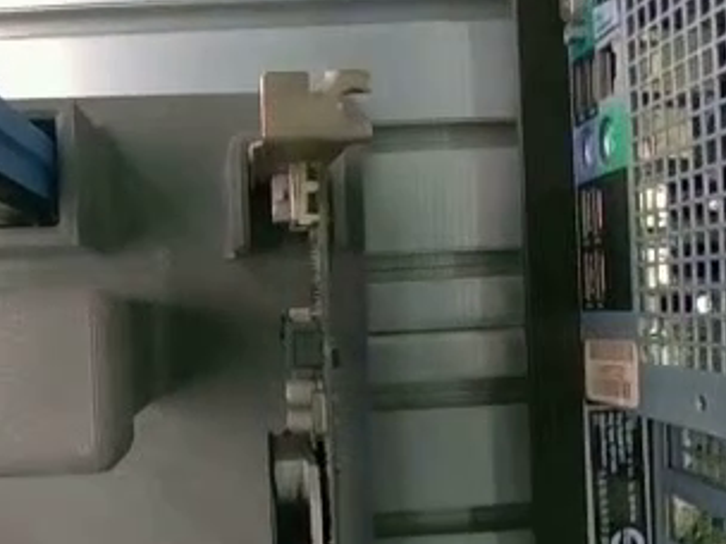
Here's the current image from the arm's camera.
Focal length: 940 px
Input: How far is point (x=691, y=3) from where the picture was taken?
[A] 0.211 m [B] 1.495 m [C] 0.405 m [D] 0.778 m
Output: [A] 0.211 m
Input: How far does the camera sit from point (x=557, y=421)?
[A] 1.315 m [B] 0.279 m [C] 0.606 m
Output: [B] 0.279 m
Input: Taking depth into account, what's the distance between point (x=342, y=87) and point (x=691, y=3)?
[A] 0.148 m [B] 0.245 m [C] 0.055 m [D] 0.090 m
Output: [D] 0.090 m
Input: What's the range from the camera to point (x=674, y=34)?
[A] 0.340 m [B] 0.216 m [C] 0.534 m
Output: [B] 0.216 m
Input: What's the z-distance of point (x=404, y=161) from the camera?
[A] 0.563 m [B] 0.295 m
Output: [B] 0.295 m
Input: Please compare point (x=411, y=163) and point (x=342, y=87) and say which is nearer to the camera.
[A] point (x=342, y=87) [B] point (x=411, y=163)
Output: [A] point (x=342, y=87)
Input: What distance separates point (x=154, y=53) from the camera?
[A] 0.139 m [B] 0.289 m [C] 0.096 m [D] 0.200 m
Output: [B] 0.289 m
